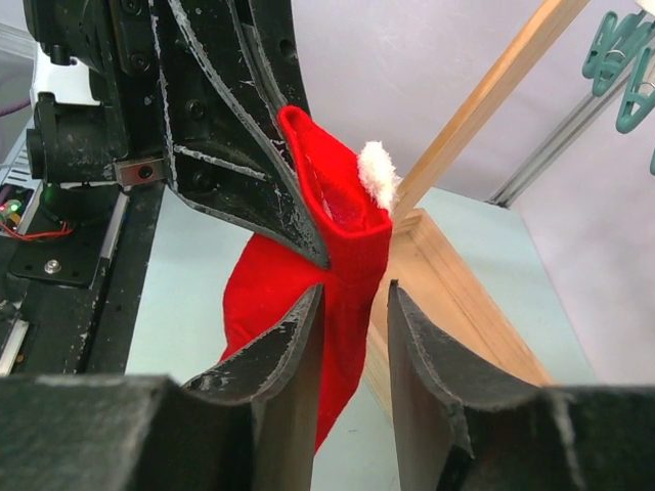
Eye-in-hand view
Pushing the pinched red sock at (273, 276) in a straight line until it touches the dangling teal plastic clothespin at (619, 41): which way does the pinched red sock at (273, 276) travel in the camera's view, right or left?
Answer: right
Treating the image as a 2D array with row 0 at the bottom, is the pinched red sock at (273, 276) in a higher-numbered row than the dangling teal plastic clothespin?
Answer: no
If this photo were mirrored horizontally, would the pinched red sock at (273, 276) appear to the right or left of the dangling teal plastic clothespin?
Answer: right
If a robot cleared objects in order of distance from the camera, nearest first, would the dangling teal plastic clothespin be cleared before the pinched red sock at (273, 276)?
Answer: no
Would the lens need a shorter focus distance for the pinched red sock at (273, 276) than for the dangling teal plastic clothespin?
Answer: yes
